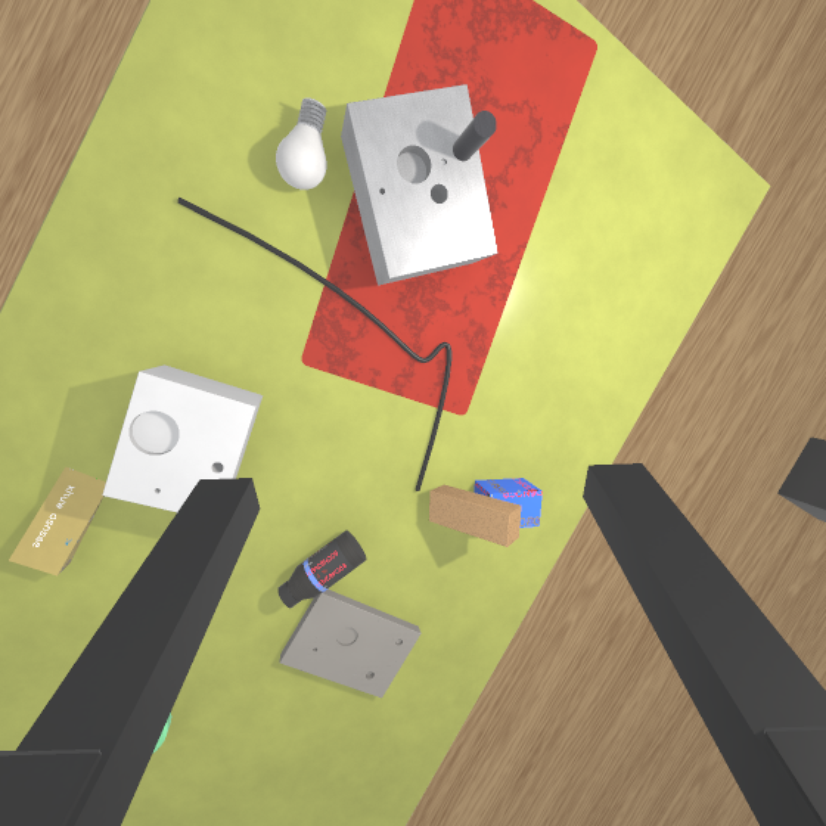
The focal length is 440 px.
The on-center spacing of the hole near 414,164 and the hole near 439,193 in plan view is 0.036 metres.
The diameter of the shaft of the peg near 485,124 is 0.022 metres.
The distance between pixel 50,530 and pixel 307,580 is 0.279 metres.
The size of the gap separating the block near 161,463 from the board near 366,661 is 0.169 metres.
